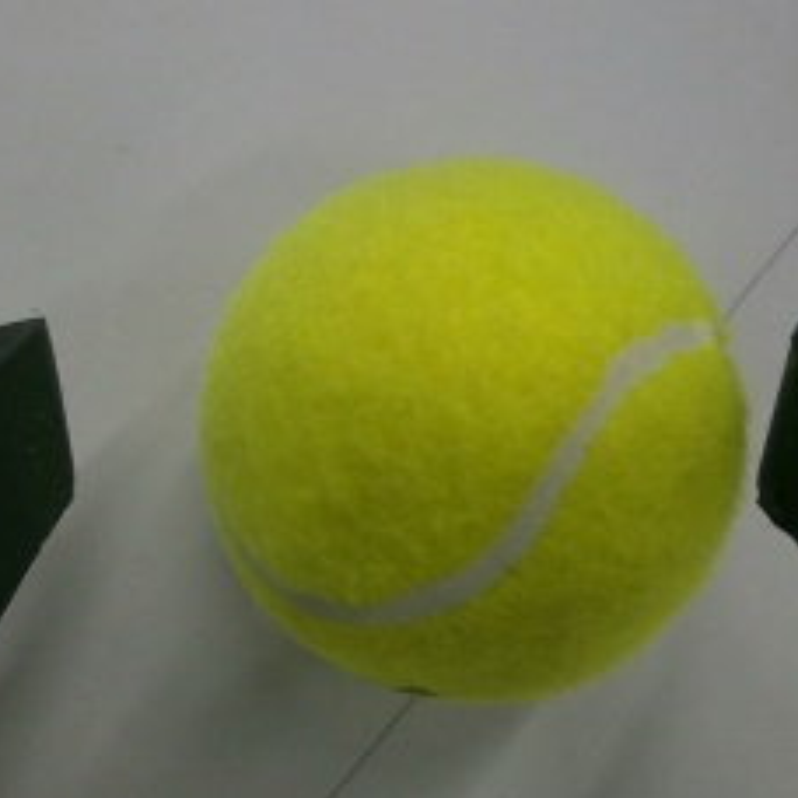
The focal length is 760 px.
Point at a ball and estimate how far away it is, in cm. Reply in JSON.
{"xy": [474, 428], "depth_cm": 6.6}
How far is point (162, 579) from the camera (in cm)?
11.5
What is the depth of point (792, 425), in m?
0.09
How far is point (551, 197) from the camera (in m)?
0.07
